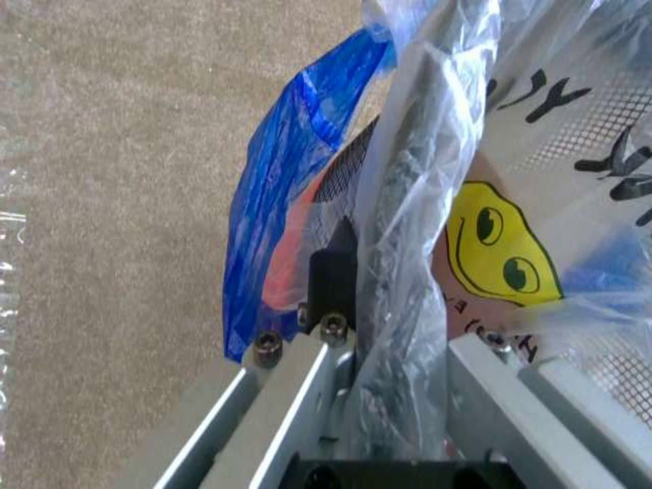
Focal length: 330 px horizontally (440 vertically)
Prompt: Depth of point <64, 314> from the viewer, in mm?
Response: 311mm

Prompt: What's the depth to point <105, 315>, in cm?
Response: 32.5cm

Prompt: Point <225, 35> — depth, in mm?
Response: 463mm

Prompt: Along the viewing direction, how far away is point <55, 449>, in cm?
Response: 28.6cm

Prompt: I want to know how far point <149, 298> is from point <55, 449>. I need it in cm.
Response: 12.0cm

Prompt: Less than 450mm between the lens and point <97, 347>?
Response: yes

